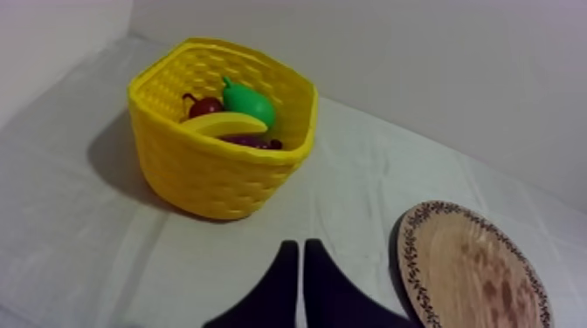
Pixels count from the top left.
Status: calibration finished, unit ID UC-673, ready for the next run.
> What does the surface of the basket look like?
It has a woven-looking texture.
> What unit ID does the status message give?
The unit ID given is UC-673.
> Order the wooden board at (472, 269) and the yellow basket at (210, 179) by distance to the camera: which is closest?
the yellow basket
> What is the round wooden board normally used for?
It is normally used for serving or cutting food.
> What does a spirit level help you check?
Whether a surface is level or upright
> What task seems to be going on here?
Moving toy fruit between containers
